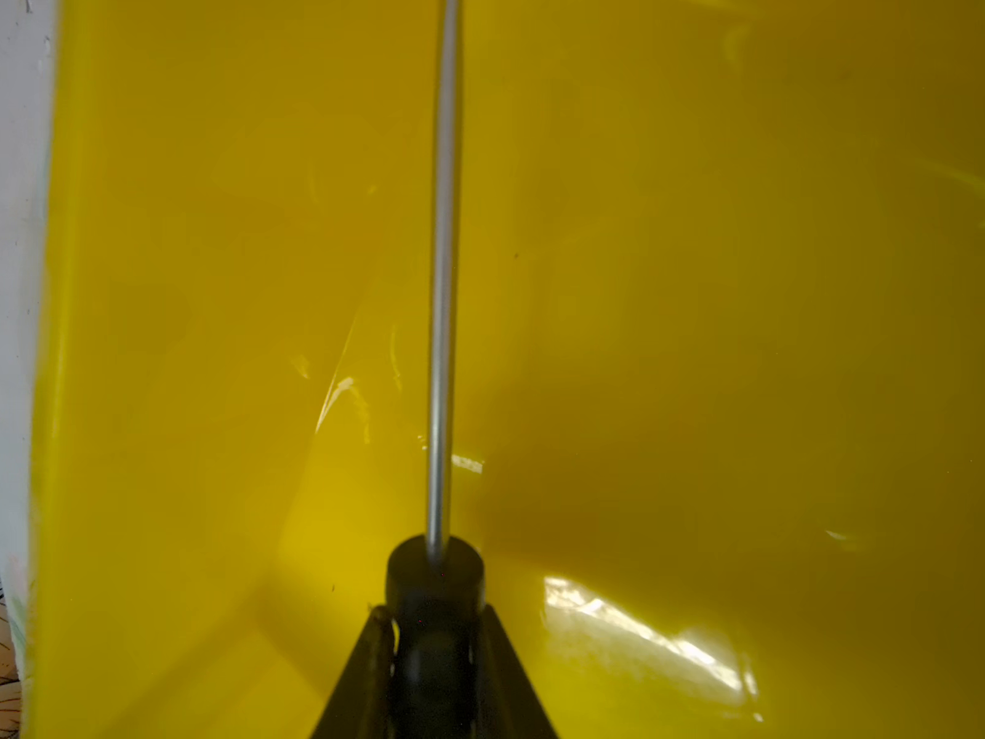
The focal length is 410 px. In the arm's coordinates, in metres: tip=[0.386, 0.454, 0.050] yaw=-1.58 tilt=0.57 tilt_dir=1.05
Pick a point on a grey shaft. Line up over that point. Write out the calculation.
Grey shaft: at (439, 504)
Where the gripper would land: (478, 549)
Error right in the image ≈ 0.007 m (measured parallel to the ground, though from here the point appears left of the landing spot)
Error up in the image ≈ 0.031 m
Image right, in the arm's axes = (cos(yaw), sin(yaw)) = (cos(-1.58), sin(-1.58)) = (-0.009, -1.000)
Image up, in the arm's axes = (-sin(yaw), cos(yaw)) = (1.000, -0.009)
Move = error right · image right + error up · image up = 0.007 · (-0.009, -1.000) + 0.031 · (1.000, -0.009) = (0.031, -0.007) m
Goal = tip + move = (0.386, 0.454) + (0.031, -0.007) = (0.417, 0.447) m
Distance to move = √(0.031² + (-0.007)²) = 0.032 m
Lined up before the move (within 0.02 m)? 0.032 ≥ 0.02, so no
